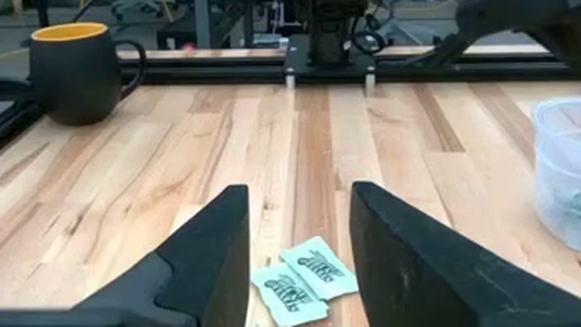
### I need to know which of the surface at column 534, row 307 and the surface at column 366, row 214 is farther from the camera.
The surface at column 366, row 214 is the farther one.

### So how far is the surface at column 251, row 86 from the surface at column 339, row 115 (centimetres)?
It comes to 15.6 cm.

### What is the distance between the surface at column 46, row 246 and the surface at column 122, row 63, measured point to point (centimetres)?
Somewhere around 35.8 cm.

